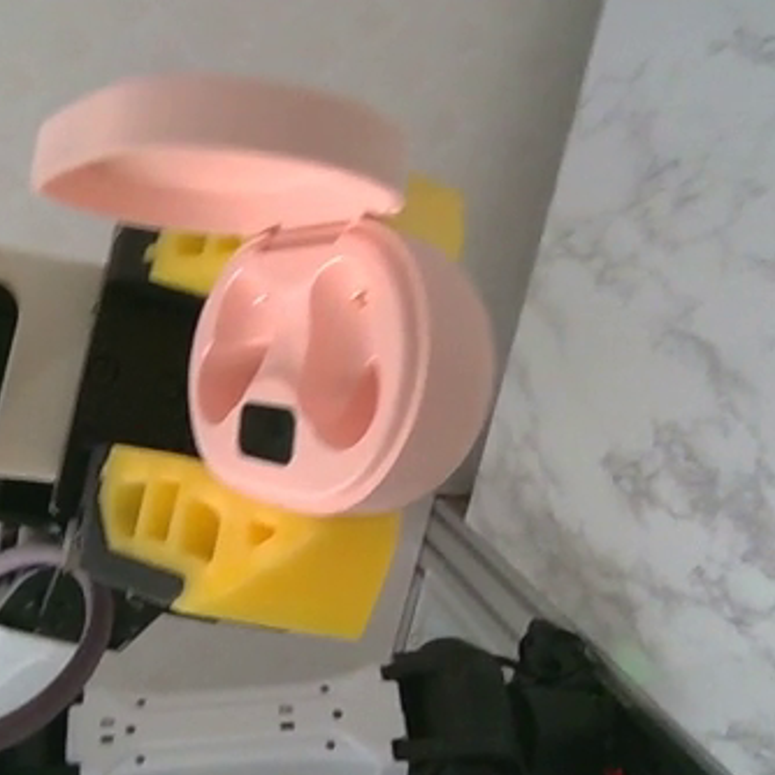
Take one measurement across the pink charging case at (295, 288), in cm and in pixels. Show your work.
Physical size ≈ 5.9 cm
Opposite edges: (167, 78), (423, 495)
Size in the image = √((423 - 167)² + (495 - 78)²) = 489 px
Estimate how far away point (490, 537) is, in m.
0.754
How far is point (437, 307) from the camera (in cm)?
11.0
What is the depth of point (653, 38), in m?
0.608
